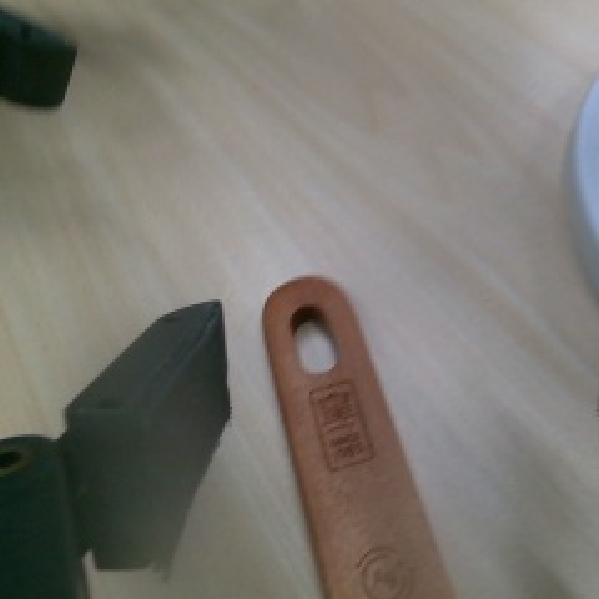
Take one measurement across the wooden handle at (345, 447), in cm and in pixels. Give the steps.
Physical span ≈ 2.4 cm
Endpoints: (295, 465), (396, 430)
Span in the image = √((396 - 295)² + (465 - 430)²) = 107 px
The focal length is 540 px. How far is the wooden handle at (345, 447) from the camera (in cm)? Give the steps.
Depth = focal length × physical span / span in the image = 540 × 2.4 / 107 = 12.1 cm
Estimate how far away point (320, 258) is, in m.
0.162
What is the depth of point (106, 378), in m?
0.071
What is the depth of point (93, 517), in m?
0.065
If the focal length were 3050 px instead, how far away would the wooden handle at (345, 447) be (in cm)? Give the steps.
Depth = focal length × physical span / span in the image = 3050 × 2.4 / 107 = 68.4 cm
